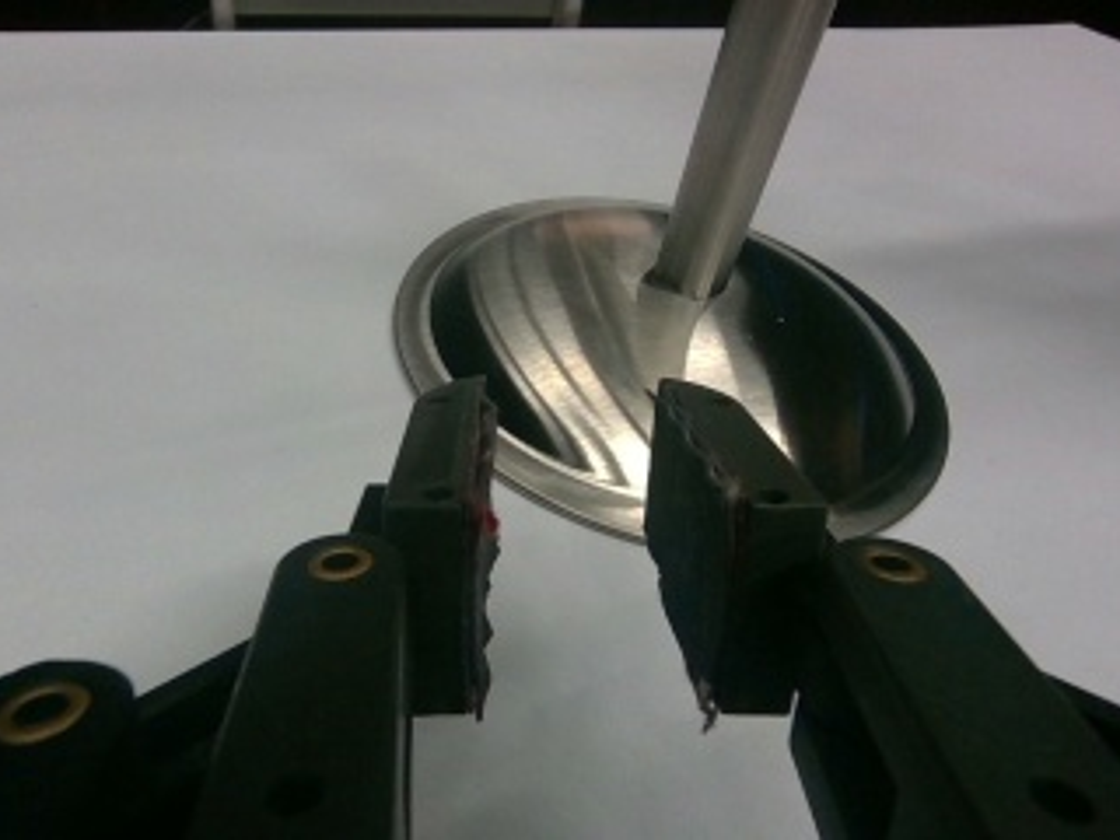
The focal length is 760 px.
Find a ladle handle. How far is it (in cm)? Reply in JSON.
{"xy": [743, 96], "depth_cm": 15.7}
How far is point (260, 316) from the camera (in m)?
0.194
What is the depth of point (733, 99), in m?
0.158
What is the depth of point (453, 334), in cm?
18.9
